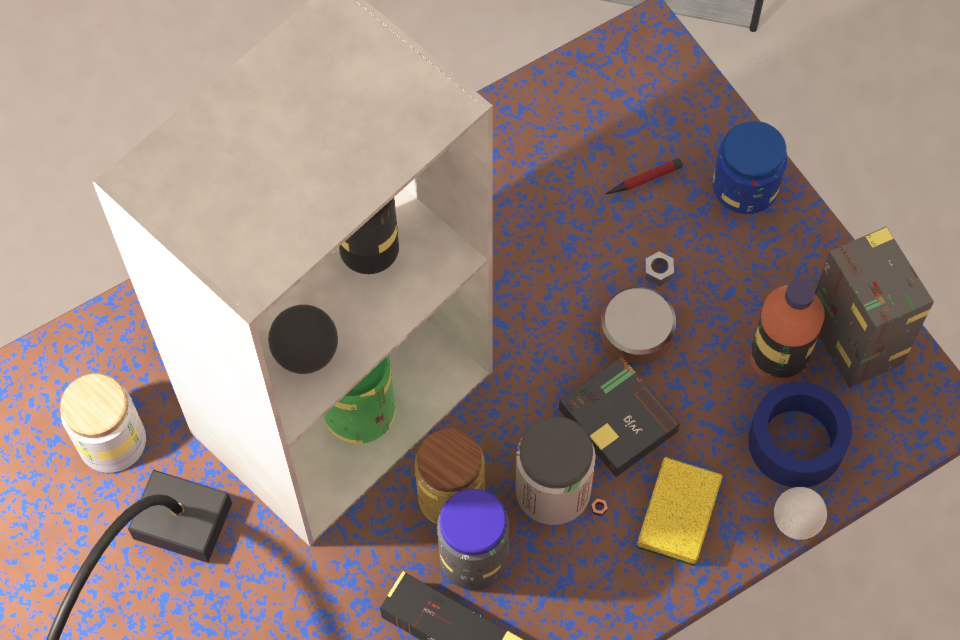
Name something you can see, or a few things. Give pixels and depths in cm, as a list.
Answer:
- sponge [679,511]: 206.7 cm

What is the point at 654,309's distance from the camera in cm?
215.7

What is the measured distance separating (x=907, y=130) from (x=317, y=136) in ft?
6.163

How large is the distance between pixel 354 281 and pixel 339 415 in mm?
215

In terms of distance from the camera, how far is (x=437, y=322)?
7.106 feet

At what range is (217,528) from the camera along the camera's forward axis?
2.065 metres

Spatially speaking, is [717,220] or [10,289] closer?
[717,220]

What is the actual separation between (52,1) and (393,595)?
176.6cm

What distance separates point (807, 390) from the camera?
210.0cm

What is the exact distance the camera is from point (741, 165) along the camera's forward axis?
2167 mm

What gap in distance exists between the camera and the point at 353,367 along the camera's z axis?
72.78 inches

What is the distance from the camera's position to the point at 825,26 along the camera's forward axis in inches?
132.70

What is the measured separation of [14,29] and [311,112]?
189.9 centimetres

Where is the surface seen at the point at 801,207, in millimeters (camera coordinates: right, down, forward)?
(380, -133, 2251)

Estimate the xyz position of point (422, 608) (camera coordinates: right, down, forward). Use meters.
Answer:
(-0.061, 0.304, 2.009)

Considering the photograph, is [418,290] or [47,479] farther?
[47,479]

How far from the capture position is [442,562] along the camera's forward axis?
2.030 metres

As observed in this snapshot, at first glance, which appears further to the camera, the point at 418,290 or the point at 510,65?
the point at 510,65
